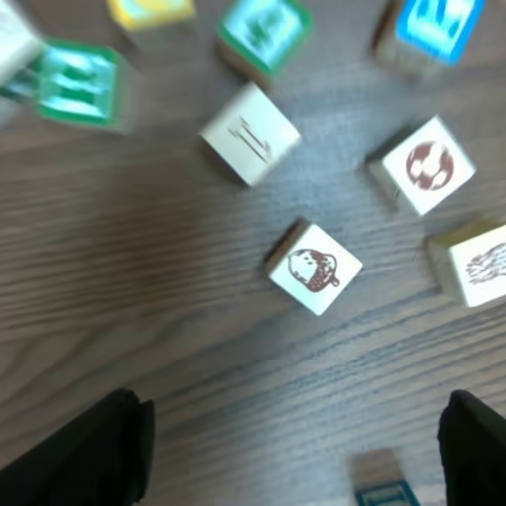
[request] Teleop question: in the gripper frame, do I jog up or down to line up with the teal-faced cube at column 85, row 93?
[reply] up
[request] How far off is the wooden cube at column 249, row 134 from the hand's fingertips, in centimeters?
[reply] 12.5
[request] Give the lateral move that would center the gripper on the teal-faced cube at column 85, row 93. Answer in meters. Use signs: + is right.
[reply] -0.077
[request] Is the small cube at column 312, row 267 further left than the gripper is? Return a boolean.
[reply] false
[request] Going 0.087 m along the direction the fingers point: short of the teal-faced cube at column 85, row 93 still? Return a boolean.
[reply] true
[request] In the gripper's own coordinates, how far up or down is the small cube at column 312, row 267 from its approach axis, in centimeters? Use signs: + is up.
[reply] -2.0
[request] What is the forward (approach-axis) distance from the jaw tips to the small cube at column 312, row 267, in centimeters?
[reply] 10.5
